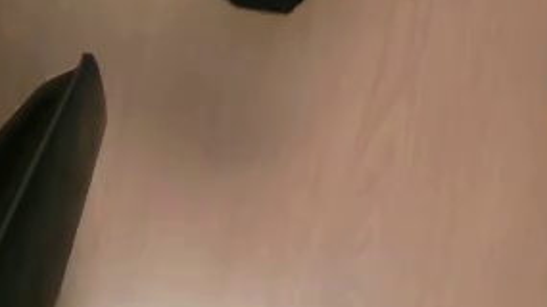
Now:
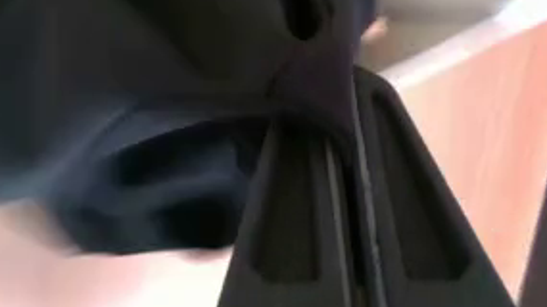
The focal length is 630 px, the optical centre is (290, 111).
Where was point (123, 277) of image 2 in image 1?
[288, 128]
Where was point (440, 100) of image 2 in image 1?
out of view
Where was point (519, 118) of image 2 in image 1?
out of view
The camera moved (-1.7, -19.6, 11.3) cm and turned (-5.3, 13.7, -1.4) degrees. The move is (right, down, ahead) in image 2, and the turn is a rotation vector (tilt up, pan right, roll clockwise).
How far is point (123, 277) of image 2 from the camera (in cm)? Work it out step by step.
In image 1: (288, 128)
Lens distortion: small
With the camera's turn undone = (288, 128) rotated by (5.3, -13.7, 1.4) degrees = (134, 67)
Parallax in y = 67 - 277 = -210 px
Pixels from centre = 67 - 111 = -44 px
Depth = (focal length * move down - pixels from centre * move ahead) / parallax = (630 * (-19.6) - (-44) * 11.3) / (-210) = (-12348 - (-497.2)) / (-210) = -11850.8 / (-210) = 56.4 cm
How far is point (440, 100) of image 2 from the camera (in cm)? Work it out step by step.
In image 1: out of view, so can't triangulate
Depth ≈ 62.0 cm
